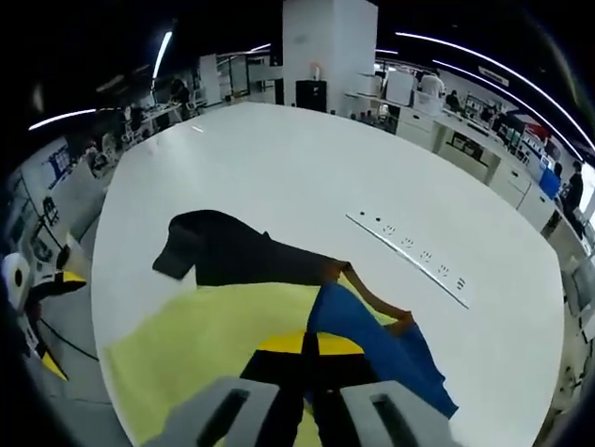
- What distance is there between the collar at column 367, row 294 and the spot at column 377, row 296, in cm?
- 1.6 centimeters
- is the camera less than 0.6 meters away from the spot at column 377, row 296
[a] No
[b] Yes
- [b]
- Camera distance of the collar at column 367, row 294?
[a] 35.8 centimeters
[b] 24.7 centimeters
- [b]
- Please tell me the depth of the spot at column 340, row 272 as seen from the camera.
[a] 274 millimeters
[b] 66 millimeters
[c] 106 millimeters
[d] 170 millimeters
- [a]
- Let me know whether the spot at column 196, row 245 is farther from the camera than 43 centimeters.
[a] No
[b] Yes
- [a]
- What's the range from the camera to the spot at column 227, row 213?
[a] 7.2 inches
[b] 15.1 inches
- [b]
